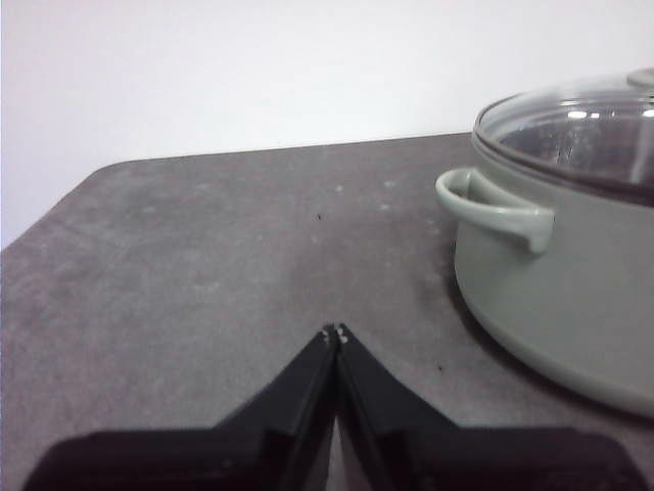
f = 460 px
Q: What distance is the point at (195, 54) from the camera at? Reply in plain English.
A: Estimated at 27.5 in.
Q: how about the point at (552, 65), is it farther than 10 in from the camera
Return a boolean.
A: True
Q: i need the depth for the point at (124, 421)
Reply in plain English.
A: 11.2 in from the camera.
Q: Which is closer to where the photo was taken from, the point at (27, 352) or the point at (279, 447)? Reply in plain English.
A: I'd say the point at (279, 447).
Q: How far back from the lens is the point at (299, 429)? Reply in plain English.
A: Depth: 3.1 in.
Q: Please report the distance between the lens and the point at (234, 232). Reply in plain English.
A: It's 19.9 in away.
Q: Say how far the point at (279, 447) is from the point at (27, 352). Reply in plain English.
A: It comes to 14.4 in.
